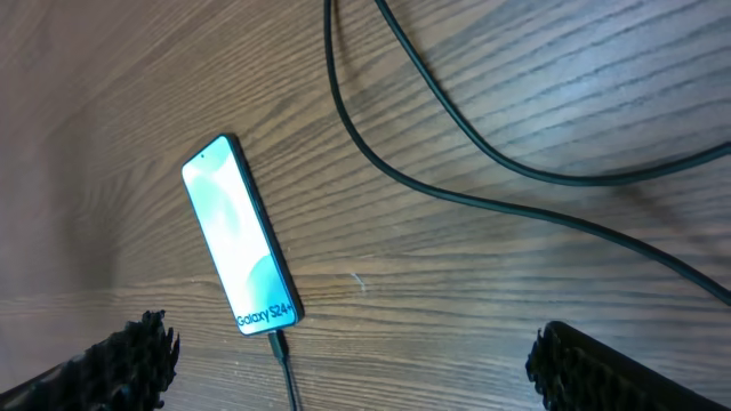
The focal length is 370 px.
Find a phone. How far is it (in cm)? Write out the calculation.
Pixel: (237, 228)
Edge pixels: (206, 146), (274, 329)
Apparent size = √((274 - 206)² + (329 - 146)²) = 195 px
Actual size ≈ 15.7 cm
Depth = focal length · actual size / apparent size = 370 · 15.7 / 195 = 29.8 cm
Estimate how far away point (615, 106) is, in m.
0.166
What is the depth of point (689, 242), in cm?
15.9
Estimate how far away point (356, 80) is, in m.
0.232
